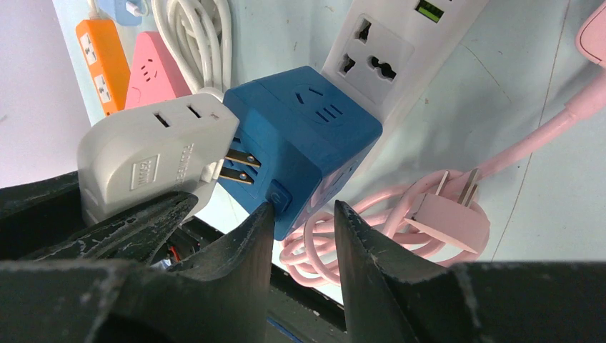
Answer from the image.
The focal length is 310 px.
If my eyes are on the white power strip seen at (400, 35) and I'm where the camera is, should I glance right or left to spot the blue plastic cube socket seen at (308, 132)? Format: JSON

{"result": "left"}

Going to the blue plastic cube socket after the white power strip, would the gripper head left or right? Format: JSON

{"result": "left"}

